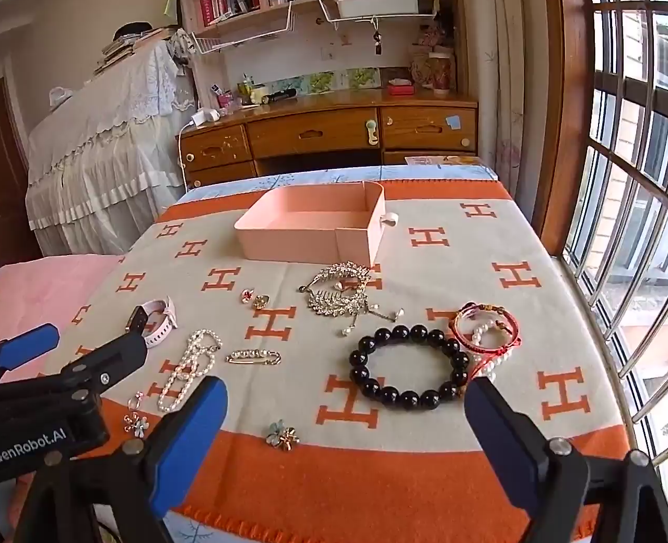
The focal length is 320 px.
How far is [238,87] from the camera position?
142.4 centimetres

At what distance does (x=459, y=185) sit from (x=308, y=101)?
0.941 meters

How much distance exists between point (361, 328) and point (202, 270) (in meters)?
0.241

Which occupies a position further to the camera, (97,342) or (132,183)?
(132,183)

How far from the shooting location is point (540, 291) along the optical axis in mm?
284

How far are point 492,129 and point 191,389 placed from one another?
110.4 centimetres

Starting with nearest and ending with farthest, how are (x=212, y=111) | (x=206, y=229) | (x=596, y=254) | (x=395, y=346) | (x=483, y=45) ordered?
(x=395, y=346), (x=206, y=229), (x=596, y=254), (x=483, y=45), (x=212, y=111)

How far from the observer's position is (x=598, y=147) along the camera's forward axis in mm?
549

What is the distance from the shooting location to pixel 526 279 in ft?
0.991

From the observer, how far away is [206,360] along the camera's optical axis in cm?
28.1

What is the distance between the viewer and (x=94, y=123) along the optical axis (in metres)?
1.173

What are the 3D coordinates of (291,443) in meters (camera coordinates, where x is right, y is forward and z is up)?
(-0.032, 0.206, -0.124)

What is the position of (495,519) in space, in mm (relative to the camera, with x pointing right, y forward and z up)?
(100, 135, -154)

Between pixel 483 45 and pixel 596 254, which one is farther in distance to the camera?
pixel 483 45

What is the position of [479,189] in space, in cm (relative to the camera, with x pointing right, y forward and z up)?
(24.0, 48.0, 13.9)

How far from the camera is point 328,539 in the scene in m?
0.146

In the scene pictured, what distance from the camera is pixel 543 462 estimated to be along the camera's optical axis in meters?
0.056

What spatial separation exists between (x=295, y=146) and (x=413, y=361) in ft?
3.430

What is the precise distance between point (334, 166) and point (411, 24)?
0.828 meters

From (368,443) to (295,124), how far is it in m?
1.093

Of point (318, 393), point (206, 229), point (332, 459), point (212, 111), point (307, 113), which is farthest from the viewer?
point (212, 111)

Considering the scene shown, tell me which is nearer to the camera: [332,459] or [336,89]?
[332,459]

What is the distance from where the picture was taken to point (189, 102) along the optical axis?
127.2 cm
